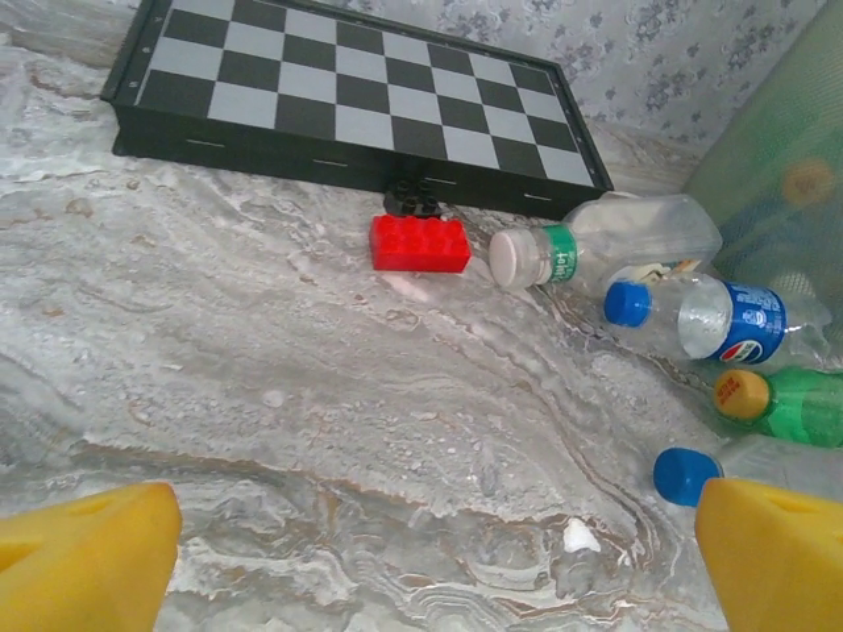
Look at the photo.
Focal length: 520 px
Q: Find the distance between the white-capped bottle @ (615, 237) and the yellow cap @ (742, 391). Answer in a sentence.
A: The distance separating the white-capped bottle @ (615, 237) and the yellow cap @ (742, 391) is roughly 12.6 centimeters.
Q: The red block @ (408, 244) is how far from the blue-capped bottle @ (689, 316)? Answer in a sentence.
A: Measured in 3D, the distance from the blue-capped bottle @ (689, 316) to the red block @ (408, 244) is 19.5 centimeters.
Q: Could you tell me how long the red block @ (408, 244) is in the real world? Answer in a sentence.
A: Physically, the red block @ (408, 244) is about 6.6 centimeters in length.
